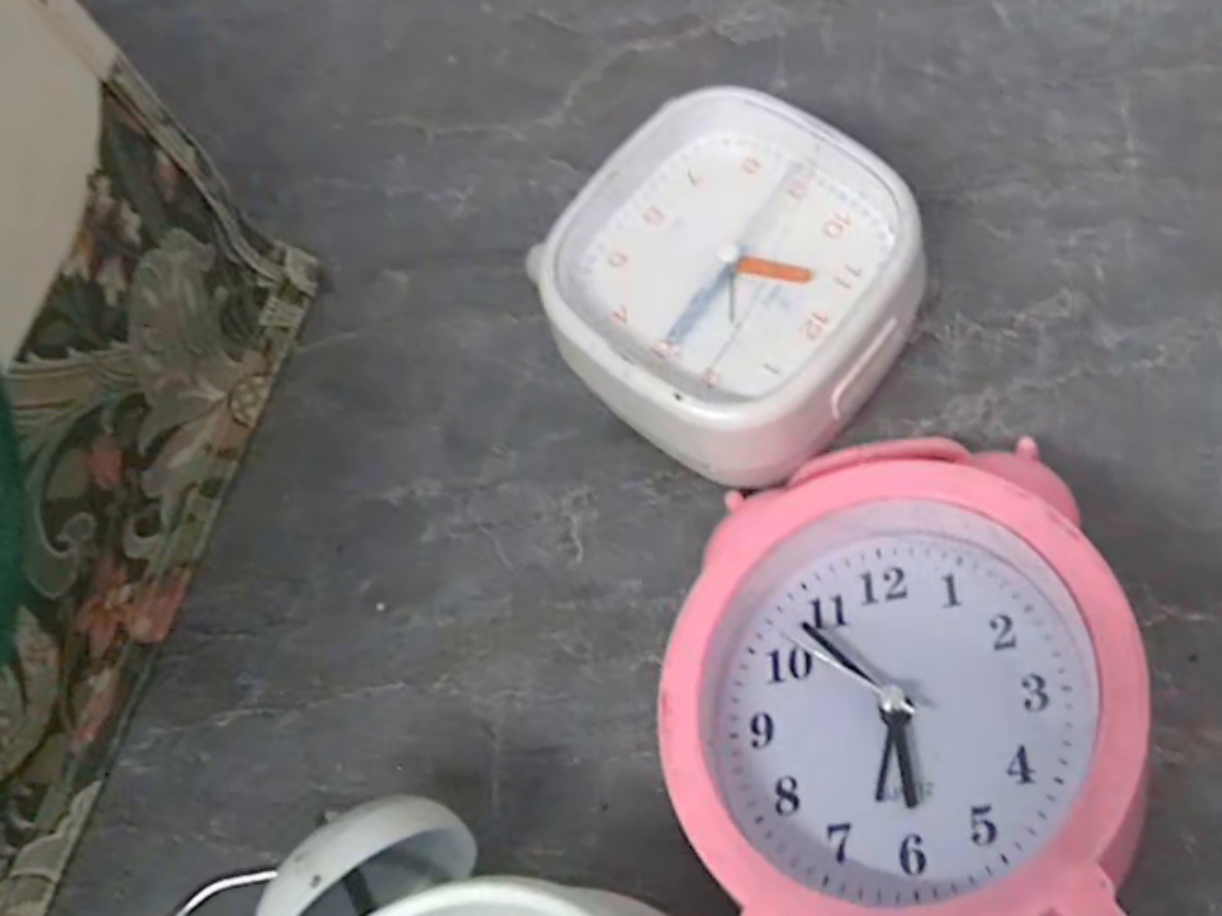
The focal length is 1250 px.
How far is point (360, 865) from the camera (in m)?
0.275
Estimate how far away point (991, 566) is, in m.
0.287
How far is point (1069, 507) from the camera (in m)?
0.299
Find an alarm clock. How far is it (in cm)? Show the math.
Pixel: (902, 662)
Edge pixels: (661, 748), (1148, 699)
Size in the image = √((1148 - 661)² + (748 - 699)²) = 489 px
Physical size ≈ 10.2 cm
Depth = focal length × physical size / size in the image = 1250 × 10.2 / 489 = 26.1 cm
